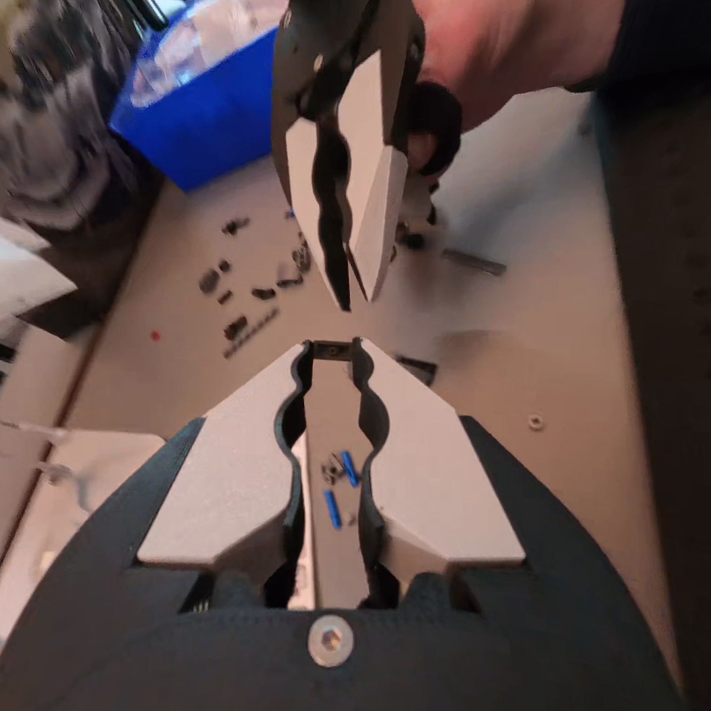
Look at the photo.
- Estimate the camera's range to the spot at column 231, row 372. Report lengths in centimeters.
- 32.3 cm
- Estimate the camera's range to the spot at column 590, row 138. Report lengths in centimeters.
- 29.5 cm
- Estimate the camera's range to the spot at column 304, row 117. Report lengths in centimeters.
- 20.5 cm
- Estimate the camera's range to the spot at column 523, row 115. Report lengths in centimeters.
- 33.3 cm
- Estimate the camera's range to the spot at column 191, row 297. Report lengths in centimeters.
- 39.3 cm
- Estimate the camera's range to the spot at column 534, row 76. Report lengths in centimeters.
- 24.1 cm
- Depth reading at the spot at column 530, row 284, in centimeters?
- 25.9 cm
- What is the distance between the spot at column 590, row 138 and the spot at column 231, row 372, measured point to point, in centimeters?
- 33.1 cm
